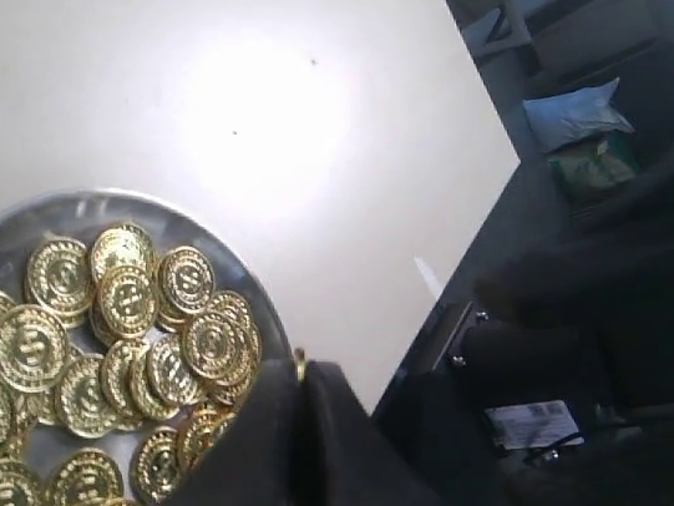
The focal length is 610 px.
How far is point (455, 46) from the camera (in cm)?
77.9
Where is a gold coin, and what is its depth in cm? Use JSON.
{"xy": [29, 343], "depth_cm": 24.9}
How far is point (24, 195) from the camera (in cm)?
27.3
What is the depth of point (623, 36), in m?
3.272
